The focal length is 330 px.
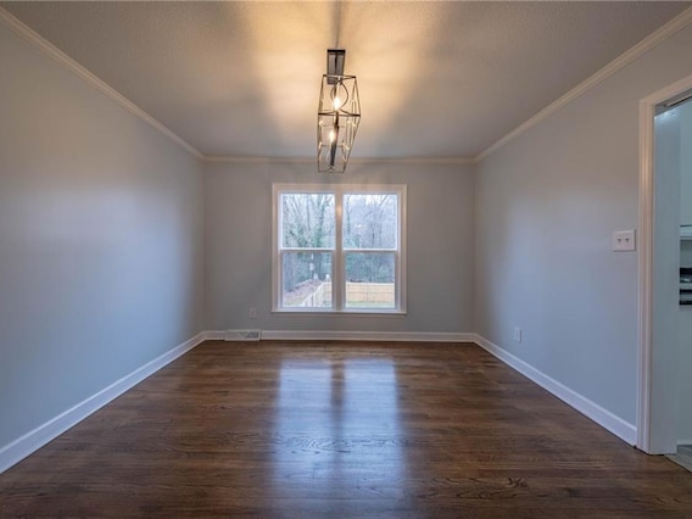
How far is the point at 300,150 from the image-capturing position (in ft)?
12.8

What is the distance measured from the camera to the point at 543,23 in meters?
1.78

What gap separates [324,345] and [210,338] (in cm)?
153

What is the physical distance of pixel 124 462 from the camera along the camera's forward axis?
1.74m

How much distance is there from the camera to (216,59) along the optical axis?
203 cm

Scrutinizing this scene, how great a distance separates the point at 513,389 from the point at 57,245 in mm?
3541

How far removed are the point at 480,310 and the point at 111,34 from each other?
431 centimetres

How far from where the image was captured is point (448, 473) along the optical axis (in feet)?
5.71

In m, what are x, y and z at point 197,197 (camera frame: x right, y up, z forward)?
(-1.86, 0.77, 4.03)

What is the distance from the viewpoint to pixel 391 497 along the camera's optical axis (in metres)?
1.56

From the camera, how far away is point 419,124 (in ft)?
10.3

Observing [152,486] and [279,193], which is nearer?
[152,486]

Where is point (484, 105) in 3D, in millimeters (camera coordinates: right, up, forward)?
(1132, 1270, 2757)

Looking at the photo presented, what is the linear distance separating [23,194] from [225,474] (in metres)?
1.87

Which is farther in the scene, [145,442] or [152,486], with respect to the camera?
[145,442]

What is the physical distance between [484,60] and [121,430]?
3.29m

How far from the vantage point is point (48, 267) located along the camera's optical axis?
188 cm

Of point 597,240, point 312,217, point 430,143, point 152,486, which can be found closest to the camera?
point 152,486

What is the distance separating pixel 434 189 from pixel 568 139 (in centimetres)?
183

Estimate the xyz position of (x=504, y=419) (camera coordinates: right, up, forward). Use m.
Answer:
(1.10, -1.11, 2.33)

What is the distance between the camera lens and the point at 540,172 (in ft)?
9.79

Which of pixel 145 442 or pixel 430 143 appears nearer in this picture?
pixel 145 442

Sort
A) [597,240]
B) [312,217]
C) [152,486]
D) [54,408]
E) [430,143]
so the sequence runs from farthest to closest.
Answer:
[312,217], [430,143], [597,240], [54,408], [152,486]
